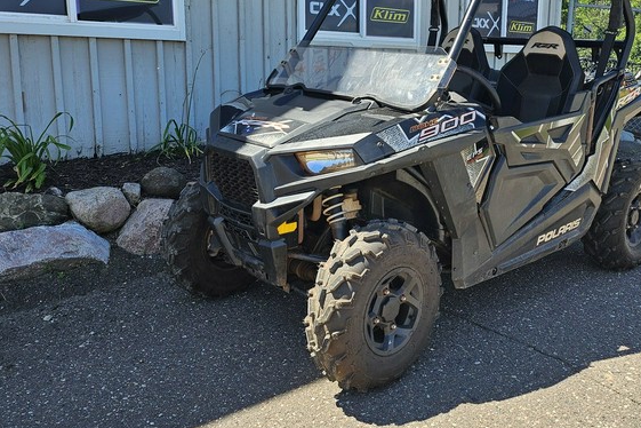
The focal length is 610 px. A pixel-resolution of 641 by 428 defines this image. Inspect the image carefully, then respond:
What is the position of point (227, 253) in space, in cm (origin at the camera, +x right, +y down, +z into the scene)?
(-48, 20, 324)

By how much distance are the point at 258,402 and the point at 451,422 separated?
870 mm

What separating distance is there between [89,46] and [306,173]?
3154 millimetres

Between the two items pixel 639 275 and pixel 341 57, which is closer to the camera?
pixel 341 57

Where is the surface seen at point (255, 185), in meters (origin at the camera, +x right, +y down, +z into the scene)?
(-0.31, -0.13, 2.89)

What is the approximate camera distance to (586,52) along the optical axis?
522 cm

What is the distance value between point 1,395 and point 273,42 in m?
4.30

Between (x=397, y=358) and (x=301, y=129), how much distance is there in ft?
3.83

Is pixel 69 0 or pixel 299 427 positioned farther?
pixel 69 0

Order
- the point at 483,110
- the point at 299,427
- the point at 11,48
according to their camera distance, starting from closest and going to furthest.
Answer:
the point at 299,427, the point at 483,110, the point at 11,48

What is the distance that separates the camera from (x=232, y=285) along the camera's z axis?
3.85m

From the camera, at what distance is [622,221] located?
13.5ft

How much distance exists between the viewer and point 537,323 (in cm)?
355

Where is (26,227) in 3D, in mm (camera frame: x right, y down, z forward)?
(-1962, 82, 4191)

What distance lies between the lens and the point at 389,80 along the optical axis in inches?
126

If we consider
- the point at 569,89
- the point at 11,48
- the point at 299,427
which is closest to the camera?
the point at 299,427

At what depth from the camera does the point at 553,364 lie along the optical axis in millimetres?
3119

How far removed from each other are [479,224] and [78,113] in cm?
355

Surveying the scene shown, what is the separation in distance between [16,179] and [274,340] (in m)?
2.52

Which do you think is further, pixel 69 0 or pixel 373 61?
pixel 69 0

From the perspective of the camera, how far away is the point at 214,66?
5.82 metres

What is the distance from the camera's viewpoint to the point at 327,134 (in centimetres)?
283

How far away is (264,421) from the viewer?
2716mm
